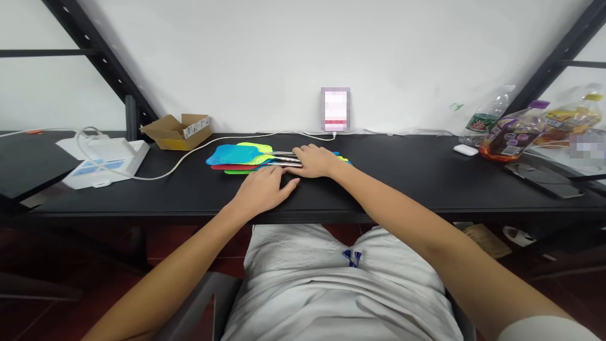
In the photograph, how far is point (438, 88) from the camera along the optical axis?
0.503 metres

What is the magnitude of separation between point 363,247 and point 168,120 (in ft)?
2.291

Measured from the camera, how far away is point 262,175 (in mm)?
382

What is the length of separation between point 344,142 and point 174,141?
0.489m

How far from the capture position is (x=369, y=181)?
1.112ft

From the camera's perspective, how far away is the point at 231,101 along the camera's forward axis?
61.7 centimetres

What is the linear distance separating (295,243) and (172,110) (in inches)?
25.38

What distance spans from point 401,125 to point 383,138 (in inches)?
3.42

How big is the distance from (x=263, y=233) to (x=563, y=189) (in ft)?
2.323

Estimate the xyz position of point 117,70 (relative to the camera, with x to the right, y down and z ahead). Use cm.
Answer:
(-48.5, -35.3, 54.5)

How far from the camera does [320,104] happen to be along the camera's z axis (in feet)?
1.872

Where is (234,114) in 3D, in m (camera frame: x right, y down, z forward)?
(-0.221, -0.249, 0.647)

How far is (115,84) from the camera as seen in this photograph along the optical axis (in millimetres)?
565

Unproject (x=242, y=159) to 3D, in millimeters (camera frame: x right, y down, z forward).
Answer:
(-135, -36, 463)

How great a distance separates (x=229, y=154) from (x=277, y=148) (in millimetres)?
199

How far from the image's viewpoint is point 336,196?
41.1 cm

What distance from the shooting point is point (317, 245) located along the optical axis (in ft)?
1.520

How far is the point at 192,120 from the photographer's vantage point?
25.85 inches
